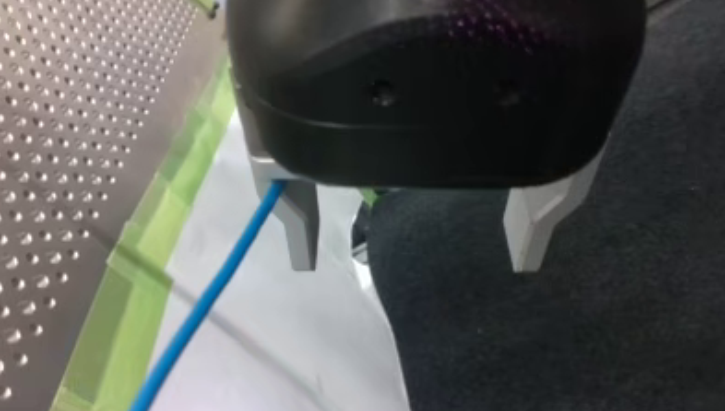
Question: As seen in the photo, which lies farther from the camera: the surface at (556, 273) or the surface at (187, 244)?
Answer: surface at (556, 273)

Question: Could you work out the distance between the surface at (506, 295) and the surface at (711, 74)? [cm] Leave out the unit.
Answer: 35.0

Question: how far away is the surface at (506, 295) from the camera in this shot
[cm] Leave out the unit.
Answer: 68.5

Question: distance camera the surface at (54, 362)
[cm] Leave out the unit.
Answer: 31.3

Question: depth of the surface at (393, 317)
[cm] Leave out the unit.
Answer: 76.0

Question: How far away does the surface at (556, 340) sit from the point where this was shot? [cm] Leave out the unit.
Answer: 63.4

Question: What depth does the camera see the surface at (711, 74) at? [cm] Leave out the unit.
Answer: 65.3

